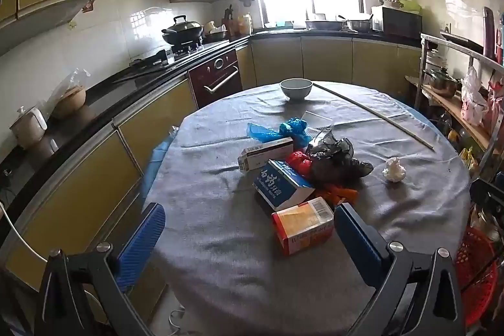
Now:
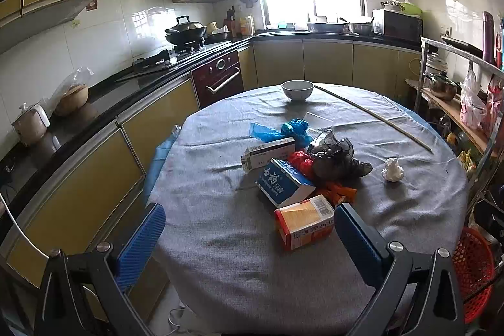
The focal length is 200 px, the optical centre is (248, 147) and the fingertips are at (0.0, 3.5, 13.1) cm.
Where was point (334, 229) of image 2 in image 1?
[334, 230]
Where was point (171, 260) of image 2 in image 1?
[167, 265]
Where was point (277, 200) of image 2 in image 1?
[275, 203]
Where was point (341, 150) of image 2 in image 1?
[340, 150]
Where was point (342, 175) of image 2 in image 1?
[342, 175]
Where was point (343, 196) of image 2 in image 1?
[343, 197]
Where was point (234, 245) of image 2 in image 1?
[231, 249]
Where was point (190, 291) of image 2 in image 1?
[187, 296]
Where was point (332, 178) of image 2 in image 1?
[331, 179]
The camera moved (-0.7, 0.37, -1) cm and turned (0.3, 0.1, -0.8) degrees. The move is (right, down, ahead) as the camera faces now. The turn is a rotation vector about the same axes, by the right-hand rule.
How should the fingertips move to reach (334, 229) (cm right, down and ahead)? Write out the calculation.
Match in image 1: (334, 230)
Lens distortion: too large to triangulate
Depth ≈ 28.1 cm
Right of the camera ≈ 13.9 cm
Down from the camera ≈ 13.1 cm
Offset = (right, down, depth) - fingertips = (13.9, 13.1, 28.1) - (0.0, 3.5, 13.1) = (13.9, 9.6, 15.0) cm
Between the fingers? no
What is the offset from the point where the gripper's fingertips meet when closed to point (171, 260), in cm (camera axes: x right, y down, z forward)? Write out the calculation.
Match in image 1: (167, 265)
Lens distortion: too large to triangulate
Depth ≈ 26.8 cm
Right of the camera ≈ -12.4 cm
Down from the camera ≈ 18.3 cm
Offset = (right, down, depth) - fingertips = (-12.4, 18.3, 26.8) - (0.0, 3.5, 13.1) = (-12.4, 14.8, 13.7) cm
Between the fingers? no
